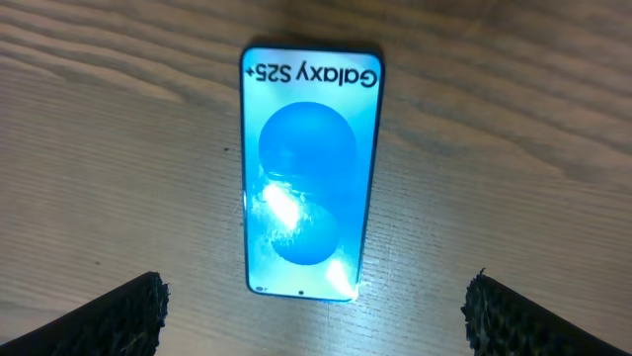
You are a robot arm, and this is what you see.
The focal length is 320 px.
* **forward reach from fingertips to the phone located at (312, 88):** 10.2 centimeters
